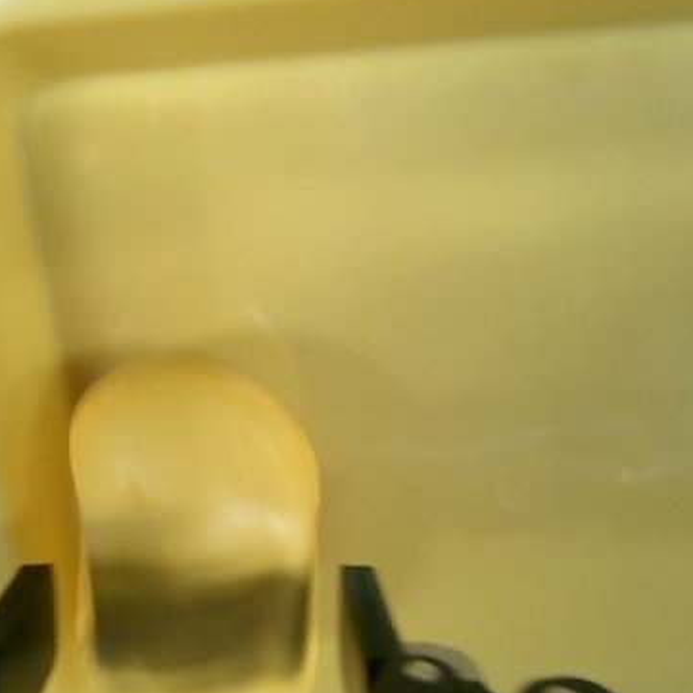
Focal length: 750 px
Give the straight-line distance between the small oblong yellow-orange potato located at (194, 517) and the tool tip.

3.5 cm.

